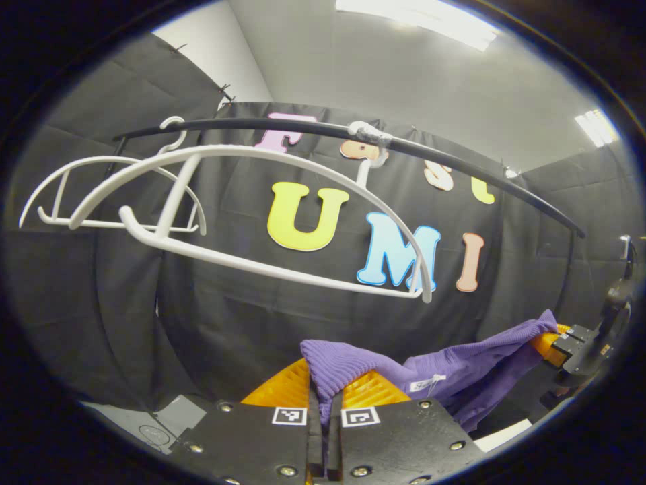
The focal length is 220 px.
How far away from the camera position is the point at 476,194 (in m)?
0.909

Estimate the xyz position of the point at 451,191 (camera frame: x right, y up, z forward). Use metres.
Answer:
(0.641, 0.291, 0.911)

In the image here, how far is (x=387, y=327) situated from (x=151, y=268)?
103.4cm

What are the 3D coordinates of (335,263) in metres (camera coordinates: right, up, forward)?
(0.048, -0.090, 0.825)

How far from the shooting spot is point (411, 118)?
2.055m

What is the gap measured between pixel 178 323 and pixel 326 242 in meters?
0.765

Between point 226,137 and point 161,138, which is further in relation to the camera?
point 226,137

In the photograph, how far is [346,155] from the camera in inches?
37.12

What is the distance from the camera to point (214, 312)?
2.412 ft

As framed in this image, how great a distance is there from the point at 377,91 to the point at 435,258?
212.4 cm

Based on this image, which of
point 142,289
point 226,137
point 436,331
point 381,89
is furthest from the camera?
point 381,89

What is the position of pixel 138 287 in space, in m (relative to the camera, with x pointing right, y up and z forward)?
(-0.770, -0.211, 0.628)

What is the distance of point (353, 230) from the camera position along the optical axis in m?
0.863

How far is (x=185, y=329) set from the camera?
715 millimetres

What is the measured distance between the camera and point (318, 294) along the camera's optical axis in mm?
775

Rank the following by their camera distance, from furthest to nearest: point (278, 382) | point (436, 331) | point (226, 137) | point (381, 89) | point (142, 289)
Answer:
point (381, 89) → point (226, 137) → point (436, 331) → point (142, 289) → point (278, 382)

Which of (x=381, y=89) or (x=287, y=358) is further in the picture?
(x=381, y=89)

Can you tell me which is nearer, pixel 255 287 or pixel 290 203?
pixel 255 287

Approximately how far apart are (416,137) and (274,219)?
0.913 m

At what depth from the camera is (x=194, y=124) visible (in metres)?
0.221

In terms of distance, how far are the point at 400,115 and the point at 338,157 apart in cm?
192.3

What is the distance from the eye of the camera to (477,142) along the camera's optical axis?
6.480ft

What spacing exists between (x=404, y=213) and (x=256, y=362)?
0.938 meters
